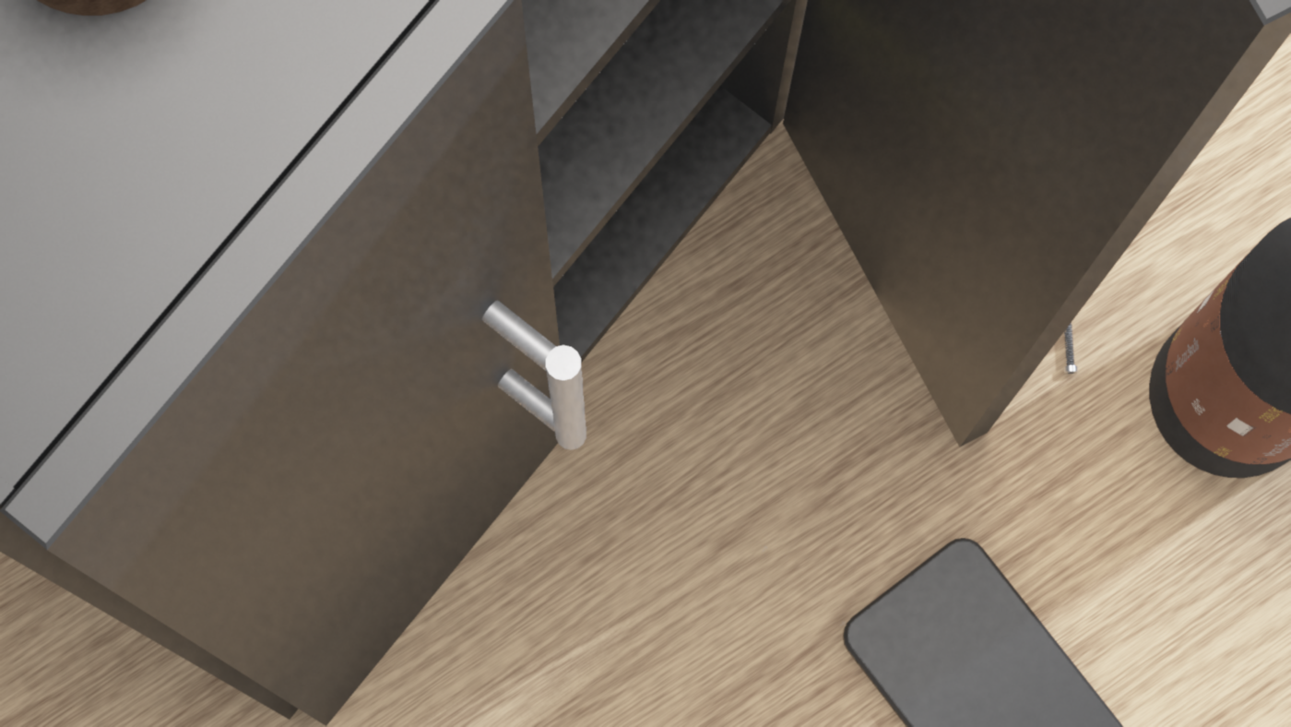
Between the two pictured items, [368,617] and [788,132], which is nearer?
[368,617]

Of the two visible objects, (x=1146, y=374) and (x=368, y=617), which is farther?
(x=1146, y=374)

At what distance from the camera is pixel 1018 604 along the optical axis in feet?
3.984

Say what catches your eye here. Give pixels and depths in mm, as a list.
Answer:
- bolt [1070,351]: 1239 mm

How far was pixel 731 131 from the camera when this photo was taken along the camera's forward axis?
4.096 ft

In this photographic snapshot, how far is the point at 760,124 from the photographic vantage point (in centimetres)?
124.9

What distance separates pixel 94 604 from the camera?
2.500 feet

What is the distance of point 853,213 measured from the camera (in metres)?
1.206

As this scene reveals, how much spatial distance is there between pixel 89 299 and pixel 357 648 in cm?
51.4

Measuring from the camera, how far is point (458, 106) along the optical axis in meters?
0.670

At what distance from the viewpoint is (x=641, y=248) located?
48.73 inches

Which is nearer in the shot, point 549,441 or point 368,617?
point 368,617

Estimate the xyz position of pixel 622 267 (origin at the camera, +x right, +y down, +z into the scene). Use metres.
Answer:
(-0.010, -0.042, 1.236)

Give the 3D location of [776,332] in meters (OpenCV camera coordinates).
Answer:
(0.058, -0.014, 1.245)

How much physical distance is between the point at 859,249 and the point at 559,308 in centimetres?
13.5

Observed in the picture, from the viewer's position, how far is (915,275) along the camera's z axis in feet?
3.762

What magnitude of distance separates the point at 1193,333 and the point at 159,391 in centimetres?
61.7

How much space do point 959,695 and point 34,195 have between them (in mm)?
658
